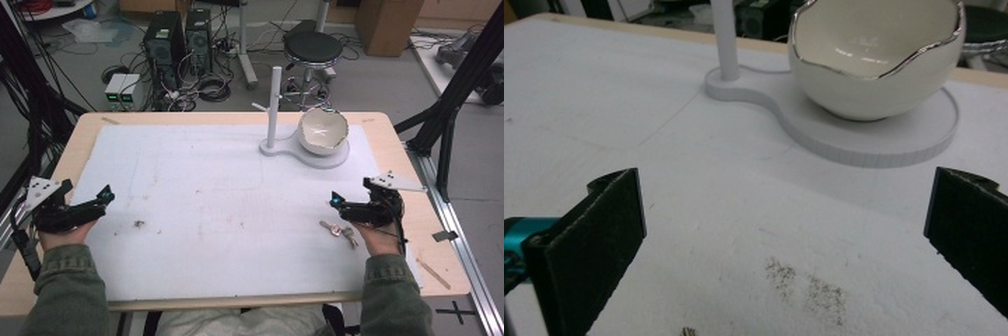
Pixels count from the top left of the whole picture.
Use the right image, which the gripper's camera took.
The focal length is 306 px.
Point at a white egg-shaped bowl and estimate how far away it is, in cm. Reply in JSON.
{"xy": [875, 63], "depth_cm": 29.5}
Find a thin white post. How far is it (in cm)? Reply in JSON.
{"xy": [725, 35], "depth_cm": 30.4}
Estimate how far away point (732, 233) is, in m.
0.208
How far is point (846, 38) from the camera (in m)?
0.294
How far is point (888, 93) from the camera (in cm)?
21.7
